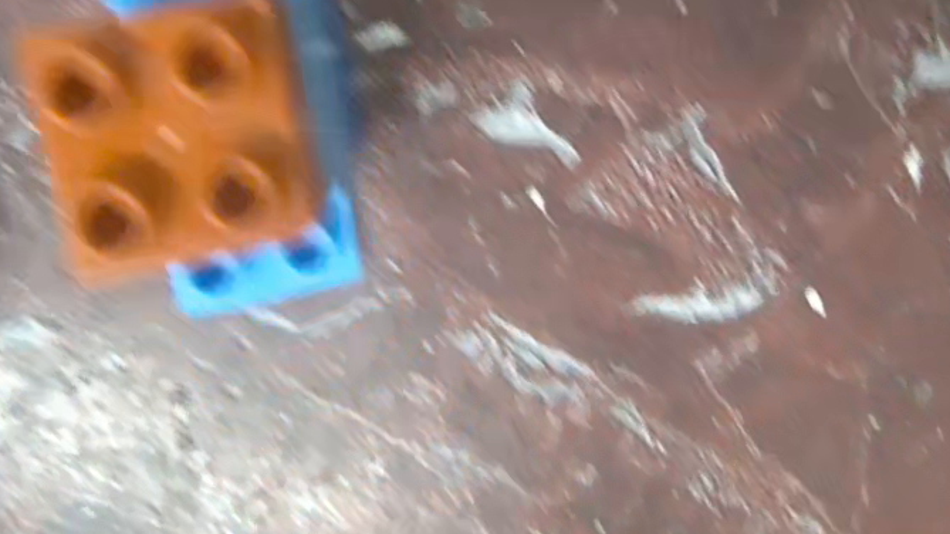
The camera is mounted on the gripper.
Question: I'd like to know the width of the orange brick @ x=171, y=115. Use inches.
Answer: 1.3 inches

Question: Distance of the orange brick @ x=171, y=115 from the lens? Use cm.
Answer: 12.4 centimeters

